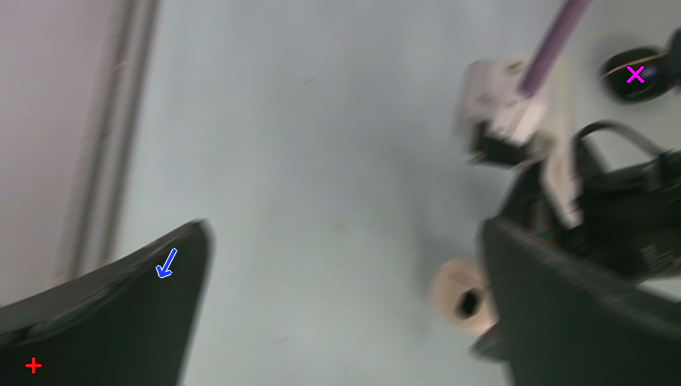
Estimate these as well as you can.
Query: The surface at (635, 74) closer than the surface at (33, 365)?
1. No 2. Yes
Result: 1
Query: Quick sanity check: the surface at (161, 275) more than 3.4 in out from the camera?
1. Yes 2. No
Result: 1
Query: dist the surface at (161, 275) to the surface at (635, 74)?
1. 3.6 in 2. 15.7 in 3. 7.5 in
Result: 2
